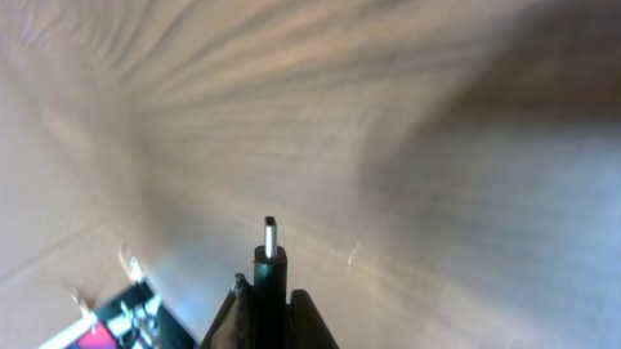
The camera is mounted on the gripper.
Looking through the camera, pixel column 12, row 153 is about 0.640 m away.
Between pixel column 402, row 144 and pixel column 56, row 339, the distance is 0.834 m.
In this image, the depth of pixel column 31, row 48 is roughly 0.400 m.
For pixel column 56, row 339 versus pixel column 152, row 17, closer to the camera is pixel column 152, row 17.
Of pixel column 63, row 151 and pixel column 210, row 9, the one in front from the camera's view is pixel column 210, row 9.
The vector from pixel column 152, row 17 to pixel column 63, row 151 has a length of 0.584 m.
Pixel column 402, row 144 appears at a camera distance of 0.108 m.
